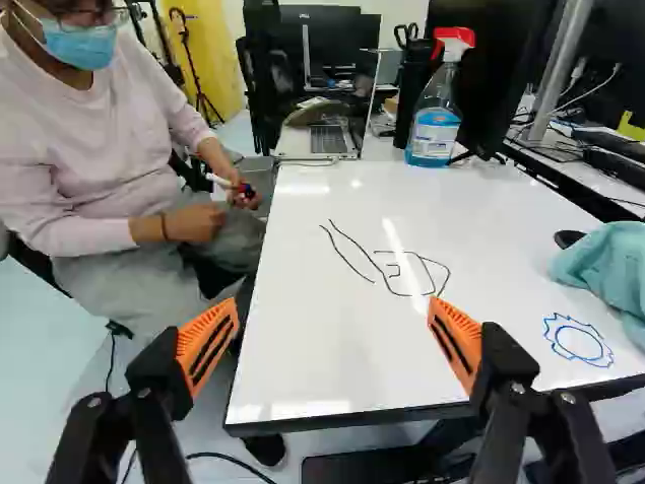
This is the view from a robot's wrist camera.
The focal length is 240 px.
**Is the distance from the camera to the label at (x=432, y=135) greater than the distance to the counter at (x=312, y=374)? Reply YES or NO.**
YES

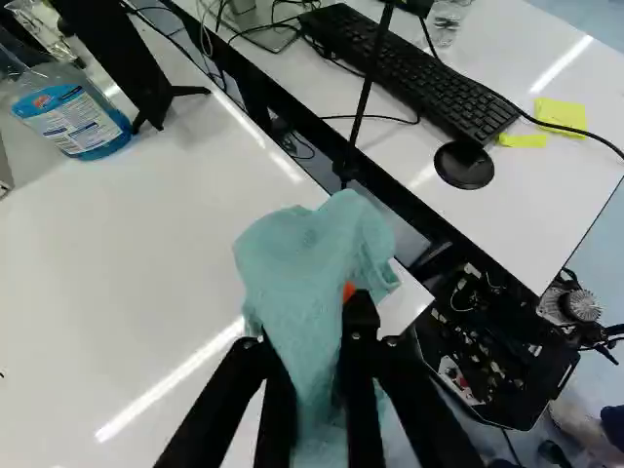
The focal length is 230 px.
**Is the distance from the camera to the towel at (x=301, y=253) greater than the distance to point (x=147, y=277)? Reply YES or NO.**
NO

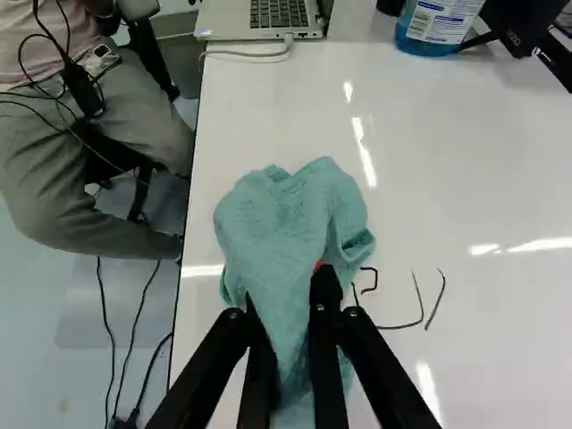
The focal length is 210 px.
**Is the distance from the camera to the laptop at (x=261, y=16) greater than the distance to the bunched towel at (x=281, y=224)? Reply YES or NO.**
YES

